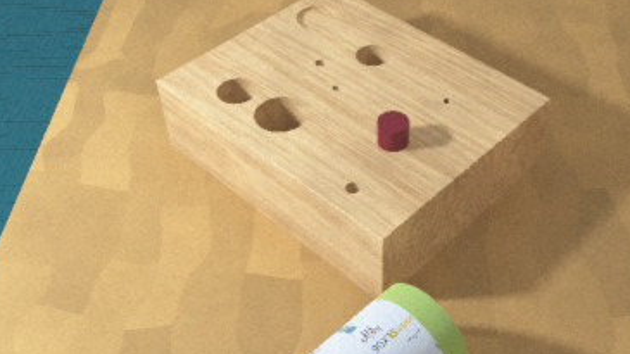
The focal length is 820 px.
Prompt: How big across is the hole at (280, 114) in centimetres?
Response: 3.5

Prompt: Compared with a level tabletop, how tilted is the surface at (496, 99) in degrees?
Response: 0

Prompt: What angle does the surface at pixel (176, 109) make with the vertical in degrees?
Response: 0

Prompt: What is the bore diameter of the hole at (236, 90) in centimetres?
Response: 2.7

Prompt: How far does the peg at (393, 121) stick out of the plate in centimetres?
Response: 1.6

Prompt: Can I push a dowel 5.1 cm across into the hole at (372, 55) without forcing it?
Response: no

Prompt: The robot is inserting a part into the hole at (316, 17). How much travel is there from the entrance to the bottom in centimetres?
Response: 0.3

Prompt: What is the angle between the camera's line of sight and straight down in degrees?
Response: 45

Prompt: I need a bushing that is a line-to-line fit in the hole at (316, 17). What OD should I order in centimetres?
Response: 3.0

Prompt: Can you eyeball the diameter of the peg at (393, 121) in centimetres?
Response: 2.0

